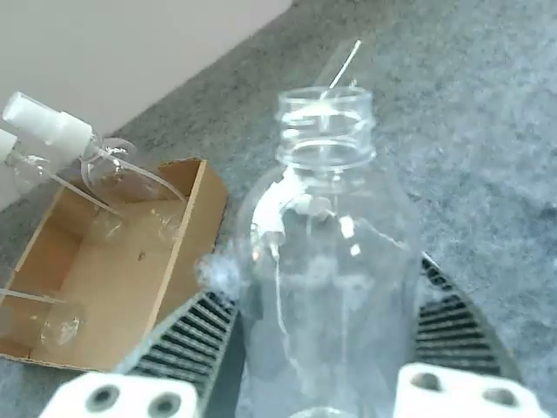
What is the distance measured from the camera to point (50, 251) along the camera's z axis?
1.076 ft

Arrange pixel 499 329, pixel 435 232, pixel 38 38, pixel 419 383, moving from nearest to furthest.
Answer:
pixel 419 383 → pixel 499 329 → pixel 435 232 → pixel 38 38

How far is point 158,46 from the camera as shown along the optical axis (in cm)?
40.5

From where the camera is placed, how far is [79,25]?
36.3cm

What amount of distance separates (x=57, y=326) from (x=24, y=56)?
244 millimetres

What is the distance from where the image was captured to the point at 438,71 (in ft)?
1.009

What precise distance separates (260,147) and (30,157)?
0.172 metres

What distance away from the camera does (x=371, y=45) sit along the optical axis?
354 millimetres

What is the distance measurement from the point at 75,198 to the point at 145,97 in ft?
0.504

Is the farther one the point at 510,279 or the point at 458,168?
the point at 458,168

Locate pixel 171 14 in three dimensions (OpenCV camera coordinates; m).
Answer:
(-0.106, -0.191, 0.391)

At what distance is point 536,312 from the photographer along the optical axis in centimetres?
19.8

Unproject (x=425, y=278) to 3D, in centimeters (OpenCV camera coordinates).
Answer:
(4.0, 1.9, 10.7)

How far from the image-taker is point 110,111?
0.425 meters

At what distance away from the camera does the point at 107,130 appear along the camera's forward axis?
1.436 feet

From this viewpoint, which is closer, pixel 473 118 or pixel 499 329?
pixel 499 329

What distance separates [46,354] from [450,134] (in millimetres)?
339

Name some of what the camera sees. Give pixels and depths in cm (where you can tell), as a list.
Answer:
- clear bottle (320,252)
- cardboard box (188,252): 25.8 cm
